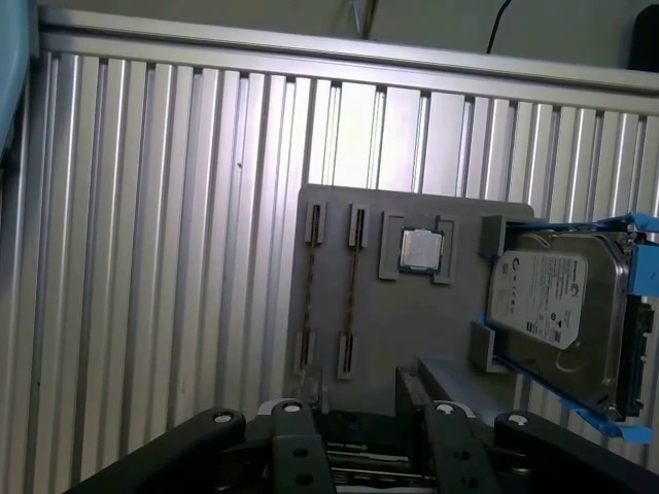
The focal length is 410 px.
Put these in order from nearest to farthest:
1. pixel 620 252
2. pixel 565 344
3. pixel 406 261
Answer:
pixel 620 252 < pixel 565 344 < pixel 406 261

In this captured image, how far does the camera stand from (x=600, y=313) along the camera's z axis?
221mm

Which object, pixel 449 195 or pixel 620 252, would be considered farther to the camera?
pixel 449 195

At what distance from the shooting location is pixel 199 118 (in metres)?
0.350

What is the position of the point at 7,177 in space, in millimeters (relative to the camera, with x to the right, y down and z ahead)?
(-277, -64, 346)

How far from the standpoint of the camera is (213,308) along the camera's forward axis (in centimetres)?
35.6

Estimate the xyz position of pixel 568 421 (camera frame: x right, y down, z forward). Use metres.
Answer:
(0.221, 0.157, 0.373)

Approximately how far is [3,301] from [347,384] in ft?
1.012

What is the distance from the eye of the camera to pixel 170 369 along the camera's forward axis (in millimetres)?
357

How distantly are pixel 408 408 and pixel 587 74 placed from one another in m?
0.364

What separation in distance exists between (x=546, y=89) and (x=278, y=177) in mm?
249

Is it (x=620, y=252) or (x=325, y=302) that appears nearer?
(x=620, y=252)

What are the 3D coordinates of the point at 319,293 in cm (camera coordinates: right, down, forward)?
(-0.9, 3.6, 35.0)

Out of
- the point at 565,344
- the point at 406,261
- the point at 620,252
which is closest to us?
the point at 620,252

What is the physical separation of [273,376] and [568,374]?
0.751ft

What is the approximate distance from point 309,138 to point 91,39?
0.671 ft

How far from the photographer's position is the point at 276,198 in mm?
353

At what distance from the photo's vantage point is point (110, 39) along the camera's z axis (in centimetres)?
34.5

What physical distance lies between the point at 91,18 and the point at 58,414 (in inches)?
13.60

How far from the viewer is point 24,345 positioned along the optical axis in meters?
0.353

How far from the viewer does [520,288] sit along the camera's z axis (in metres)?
0.301

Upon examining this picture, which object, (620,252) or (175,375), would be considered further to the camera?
(175,375)

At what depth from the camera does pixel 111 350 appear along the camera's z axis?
1.166 ft
